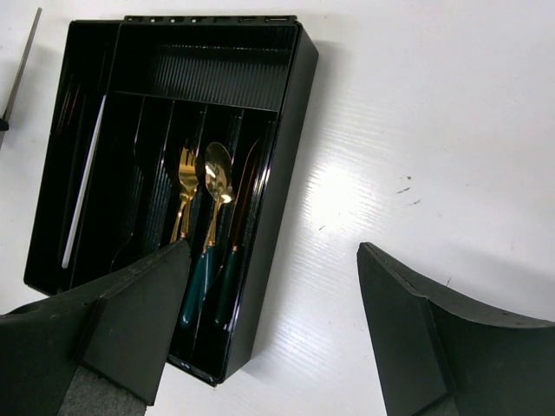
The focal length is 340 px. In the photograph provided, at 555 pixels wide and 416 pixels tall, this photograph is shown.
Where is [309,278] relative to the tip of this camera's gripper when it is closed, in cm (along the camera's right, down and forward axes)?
(2.9, 5.0, 17.4)

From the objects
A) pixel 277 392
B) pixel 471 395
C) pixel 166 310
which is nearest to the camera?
pixel 471 395

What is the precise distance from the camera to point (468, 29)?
0.278 metres

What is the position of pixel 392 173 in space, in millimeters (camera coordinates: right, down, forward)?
(94, -28, 298)

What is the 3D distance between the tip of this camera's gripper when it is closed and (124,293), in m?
0.069

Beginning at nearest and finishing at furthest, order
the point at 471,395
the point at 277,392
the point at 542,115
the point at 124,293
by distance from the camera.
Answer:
the point at 471,395
the point at 124,293
the point at 542,115
the point at 277,392

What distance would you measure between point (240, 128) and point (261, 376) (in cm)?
24.4

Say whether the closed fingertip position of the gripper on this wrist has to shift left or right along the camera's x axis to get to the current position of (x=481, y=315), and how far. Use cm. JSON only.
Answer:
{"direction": "right", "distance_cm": 4.7}

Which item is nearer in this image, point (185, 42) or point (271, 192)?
point (271, 192)

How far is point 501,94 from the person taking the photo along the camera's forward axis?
10.51 inches

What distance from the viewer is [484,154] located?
27.0 cm

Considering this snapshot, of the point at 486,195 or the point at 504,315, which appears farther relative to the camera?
the point at 486,195

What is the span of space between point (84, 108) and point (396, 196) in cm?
39.7

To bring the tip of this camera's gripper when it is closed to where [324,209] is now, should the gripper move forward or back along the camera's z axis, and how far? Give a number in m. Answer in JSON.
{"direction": "forward", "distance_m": 0.171}

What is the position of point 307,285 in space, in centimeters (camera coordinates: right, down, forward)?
(2.1, 7.6, 32.4)

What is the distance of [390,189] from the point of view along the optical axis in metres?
0.298

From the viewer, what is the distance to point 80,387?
7.3 centimetres

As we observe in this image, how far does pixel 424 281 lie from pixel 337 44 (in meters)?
0.285

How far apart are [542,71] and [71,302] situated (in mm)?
329

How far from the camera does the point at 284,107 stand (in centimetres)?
28.5

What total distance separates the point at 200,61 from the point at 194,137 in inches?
3.44

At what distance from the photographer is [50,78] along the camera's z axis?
48.4 cm

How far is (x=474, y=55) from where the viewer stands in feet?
0.903

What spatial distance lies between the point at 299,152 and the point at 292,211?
0.058 metres

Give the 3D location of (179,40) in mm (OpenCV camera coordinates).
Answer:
(-116, -183, 373)

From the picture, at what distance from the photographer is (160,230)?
37.5cm

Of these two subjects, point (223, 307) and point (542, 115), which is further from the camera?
point (223, 307)
